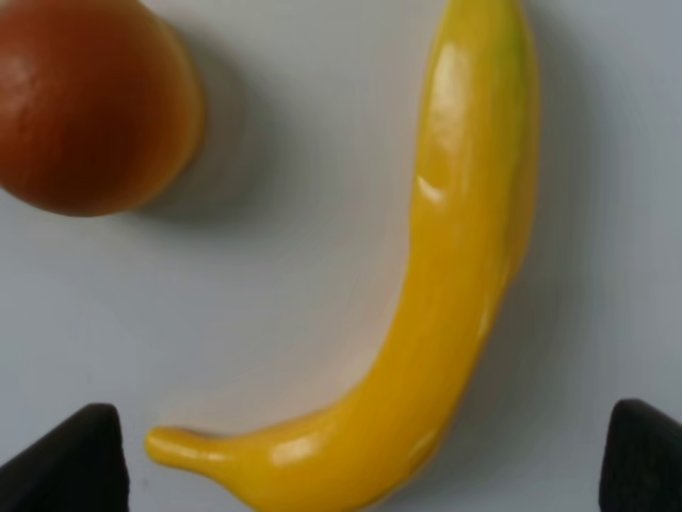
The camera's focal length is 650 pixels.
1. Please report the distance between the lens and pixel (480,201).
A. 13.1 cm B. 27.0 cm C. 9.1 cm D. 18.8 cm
D
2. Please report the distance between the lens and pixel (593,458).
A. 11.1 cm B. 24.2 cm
B
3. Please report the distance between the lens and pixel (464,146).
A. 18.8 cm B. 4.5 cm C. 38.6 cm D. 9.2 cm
A
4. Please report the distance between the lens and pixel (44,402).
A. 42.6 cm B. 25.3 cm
B
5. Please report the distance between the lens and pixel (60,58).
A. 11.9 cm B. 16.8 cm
B
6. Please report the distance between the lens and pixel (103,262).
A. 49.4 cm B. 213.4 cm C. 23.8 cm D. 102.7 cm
C
